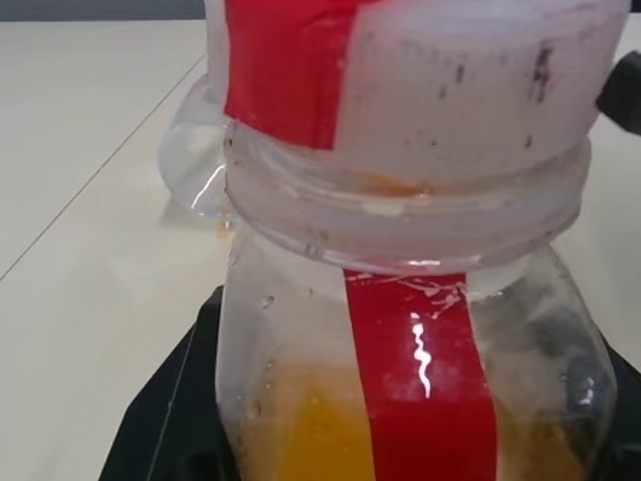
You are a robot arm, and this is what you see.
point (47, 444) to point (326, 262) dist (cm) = 18.4
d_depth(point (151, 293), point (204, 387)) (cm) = 19.3
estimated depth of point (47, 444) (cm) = 20.1
